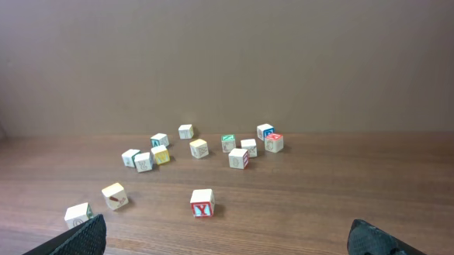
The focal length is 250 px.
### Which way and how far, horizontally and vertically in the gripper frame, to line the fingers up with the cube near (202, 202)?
Left 3.8 cm, down 17.2 cm

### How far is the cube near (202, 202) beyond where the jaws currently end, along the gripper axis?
~23.0 cm

